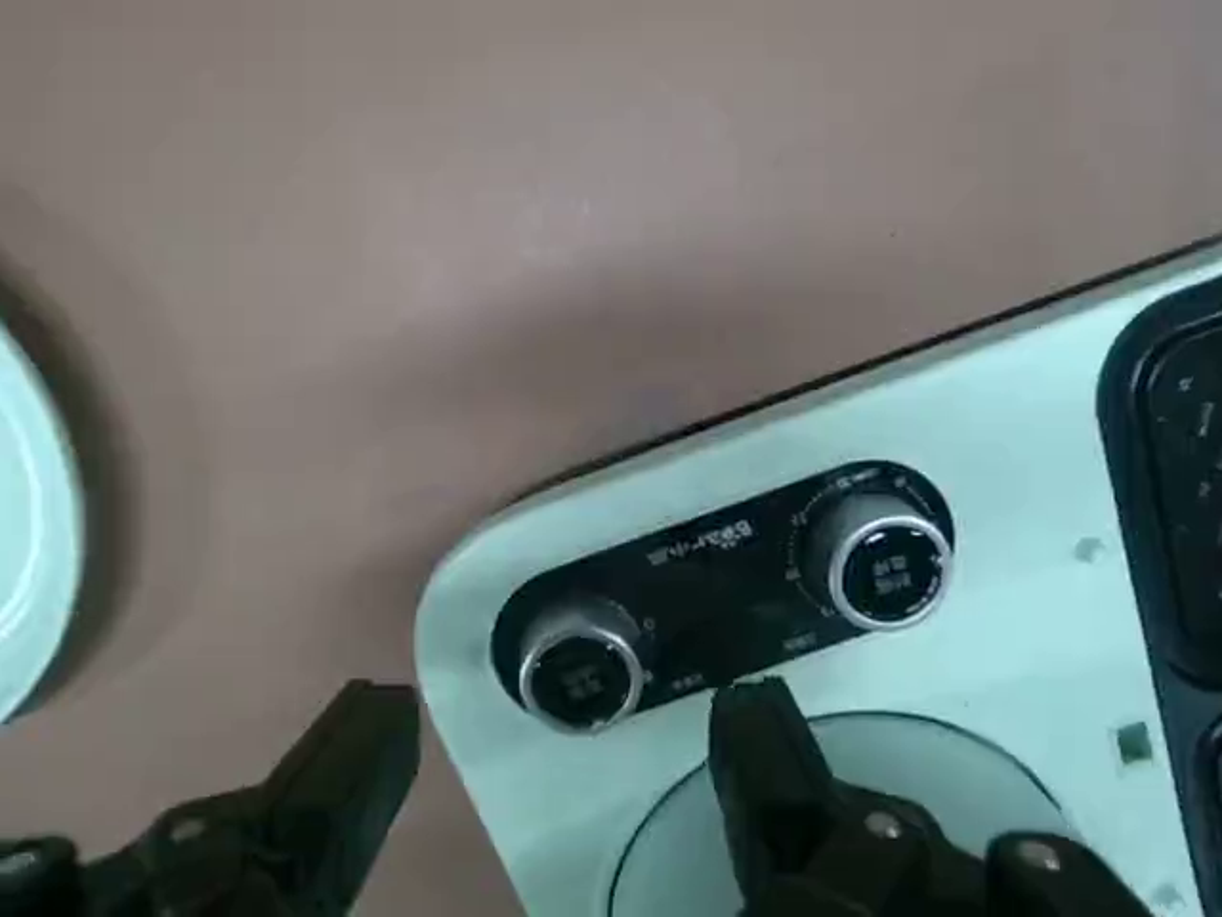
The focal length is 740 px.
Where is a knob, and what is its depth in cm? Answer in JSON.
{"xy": [579, 669], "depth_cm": 19.4}
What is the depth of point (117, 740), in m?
0.27
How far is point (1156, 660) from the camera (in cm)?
22.0
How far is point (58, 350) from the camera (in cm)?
24.3
